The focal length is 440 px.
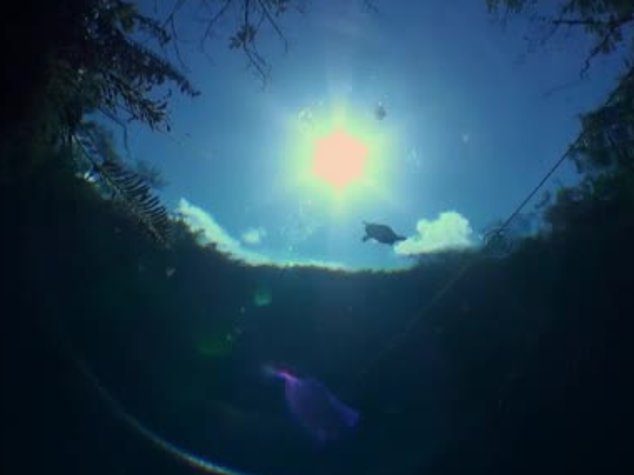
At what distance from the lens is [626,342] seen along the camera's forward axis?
10034 millimetres

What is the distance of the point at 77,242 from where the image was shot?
31.6ft

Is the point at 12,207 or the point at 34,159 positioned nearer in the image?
the point at 34,159

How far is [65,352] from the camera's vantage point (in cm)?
934

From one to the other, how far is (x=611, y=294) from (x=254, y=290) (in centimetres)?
969

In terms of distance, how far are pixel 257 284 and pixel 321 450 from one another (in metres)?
5.34

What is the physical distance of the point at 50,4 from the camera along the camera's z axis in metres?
3.06

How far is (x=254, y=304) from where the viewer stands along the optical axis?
564 inches

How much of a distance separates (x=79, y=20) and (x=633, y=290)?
11.7 m

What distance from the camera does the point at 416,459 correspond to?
11946mm

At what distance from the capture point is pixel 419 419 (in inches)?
510

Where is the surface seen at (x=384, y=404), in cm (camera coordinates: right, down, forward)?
(203, 508, 1338)

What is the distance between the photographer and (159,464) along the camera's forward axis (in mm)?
10313

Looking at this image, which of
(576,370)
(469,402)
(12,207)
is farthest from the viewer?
(469,402)

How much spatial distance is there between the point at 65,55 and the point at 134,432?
368 inches

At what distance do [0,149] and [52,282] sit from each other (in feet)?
21.3

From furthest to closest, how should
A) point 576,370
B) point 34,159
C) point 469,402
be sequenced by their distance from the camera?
point 469,402
point 576,370
point 34,159

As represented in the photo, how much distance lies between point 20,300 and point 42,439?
295 cm

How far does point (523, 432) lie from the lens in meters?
10.5

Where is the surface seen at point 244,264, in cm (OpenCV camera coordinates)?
(-238, 87, 1419)

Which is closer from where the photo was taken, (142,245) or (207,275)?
(142,245)

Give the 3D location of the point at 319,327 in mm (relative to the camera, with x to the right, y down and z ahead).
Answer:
(58, 3004, 14599)

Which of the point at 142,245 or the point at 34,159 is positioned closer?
the point at 34,159
